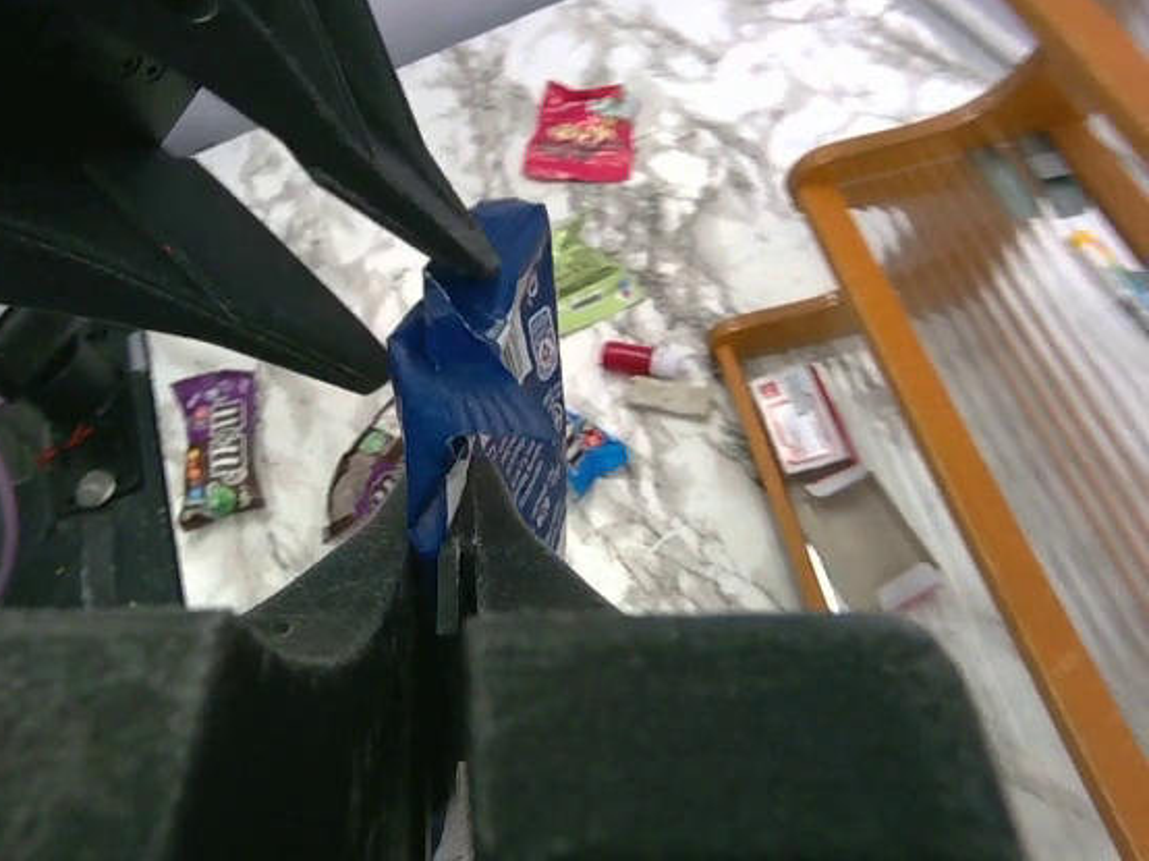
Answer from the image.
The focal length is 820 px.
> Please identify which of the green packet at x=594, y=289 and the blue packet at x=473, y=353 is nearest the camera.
The blue packet, I think.
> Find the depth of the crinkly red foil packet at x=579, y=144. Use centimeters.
The crinkly red foil packet at x=579, y=144 sits about 67.1 cm away.
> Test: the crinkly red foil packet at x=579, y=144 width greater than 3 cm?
Yep.
